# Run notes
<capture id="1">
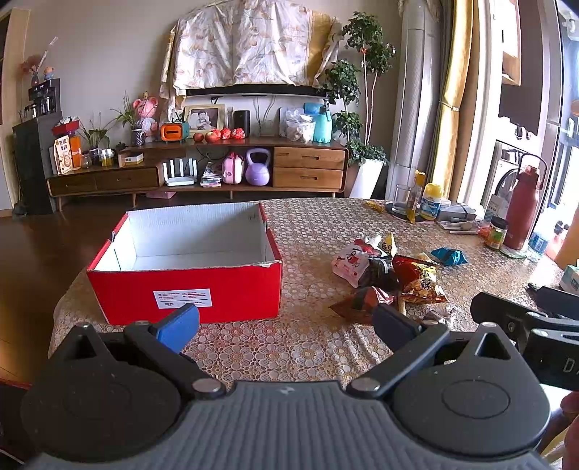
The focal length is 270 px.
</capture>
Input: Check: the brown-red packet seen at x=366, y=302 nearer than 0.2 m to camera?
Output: no
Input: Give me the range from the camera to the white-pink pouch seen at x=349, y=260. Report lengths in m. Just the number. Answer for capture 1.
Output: 0.5
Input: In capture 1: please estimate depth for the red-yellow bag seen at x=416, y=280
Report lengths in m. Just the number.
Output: 0.4
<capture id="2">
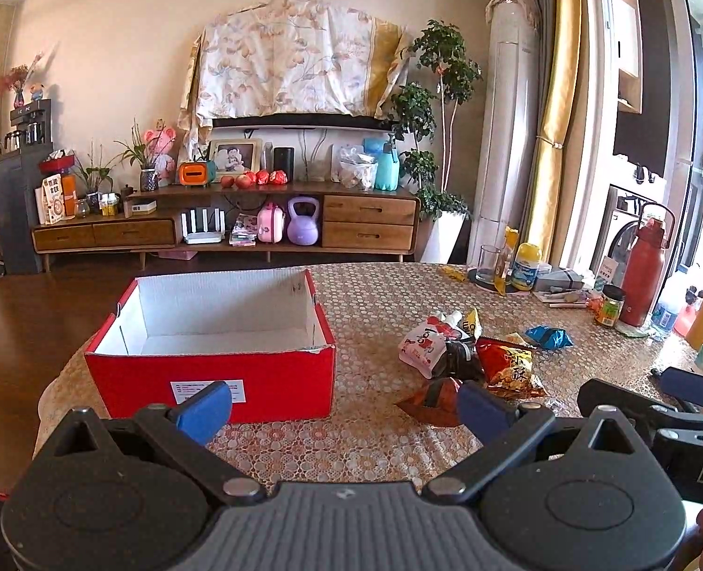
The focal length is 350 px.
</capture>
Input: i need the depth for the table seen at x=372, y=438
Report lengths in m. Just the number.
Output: 0.4
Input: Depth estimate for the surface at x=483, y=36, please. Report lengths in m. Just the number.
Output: 1.6
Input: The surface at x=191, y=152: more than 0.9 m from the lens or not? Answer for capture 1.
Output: yes
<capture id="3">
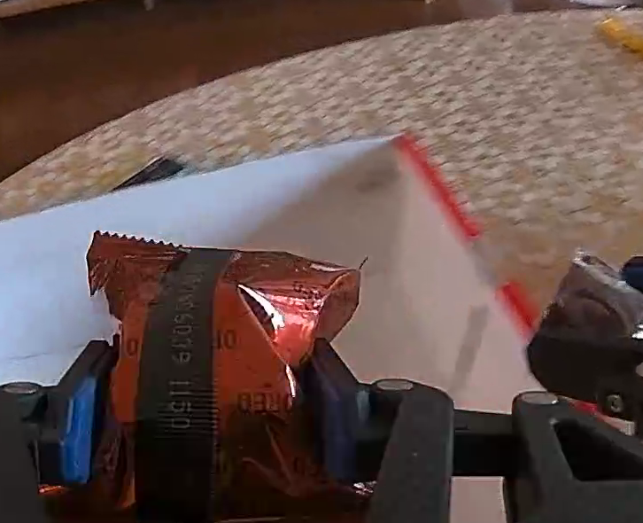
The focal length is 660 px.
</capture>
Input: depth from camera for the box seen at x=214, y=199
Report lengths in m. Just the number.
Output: 0.3
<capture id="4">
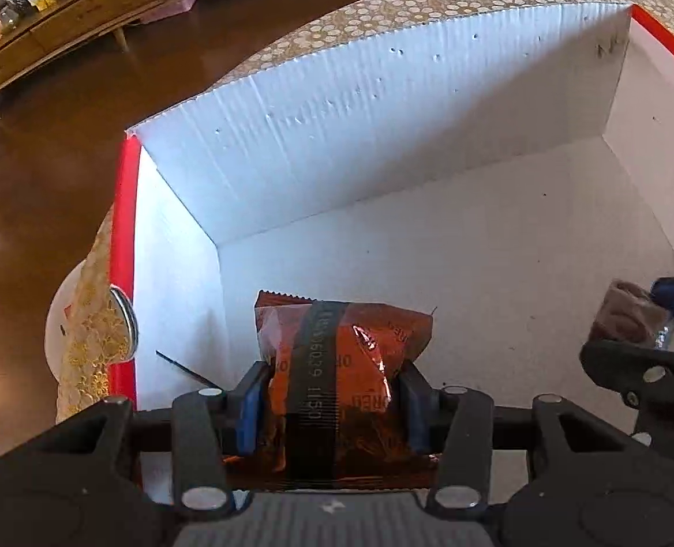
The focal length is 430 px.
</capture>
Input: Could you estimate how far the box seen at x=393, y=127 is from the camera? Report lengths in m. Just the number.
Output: 0.2
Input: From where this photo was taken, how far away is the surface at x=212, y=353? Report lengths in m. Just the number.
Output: 0.2
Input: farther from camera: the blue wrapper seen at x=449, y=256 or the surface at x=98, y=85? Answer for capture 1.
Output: surface at x=98, y=85
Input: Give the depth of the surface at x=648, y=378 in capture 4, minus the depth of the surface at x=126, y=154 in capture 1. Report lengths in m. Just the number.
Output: -1.6
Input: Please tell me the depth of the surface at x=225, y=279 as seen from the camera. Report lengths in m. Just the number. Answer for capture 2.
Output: 0.5
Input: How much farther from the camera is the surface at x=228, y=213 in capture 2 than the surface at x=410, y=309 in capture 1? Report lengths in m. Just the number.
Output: 1.5
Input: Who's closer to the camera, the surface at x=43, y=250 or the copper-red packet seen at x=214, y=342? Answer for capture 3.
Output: copper-red packet seen at x=214, y=342
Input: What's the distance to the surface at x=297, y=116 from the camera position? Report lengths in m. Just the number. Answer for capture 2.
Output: 1.8
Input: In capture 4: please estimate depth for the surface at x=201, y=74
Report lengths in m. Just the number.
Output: 1.2
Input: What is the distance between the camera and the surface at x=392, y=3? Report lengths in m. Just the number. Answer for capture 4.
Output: 0.4
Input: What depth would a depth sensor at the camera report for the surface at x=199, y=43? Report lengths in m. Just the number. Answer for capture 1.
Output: 1.5
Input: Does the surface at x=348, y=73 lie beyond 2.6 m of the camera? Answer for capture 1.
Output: no
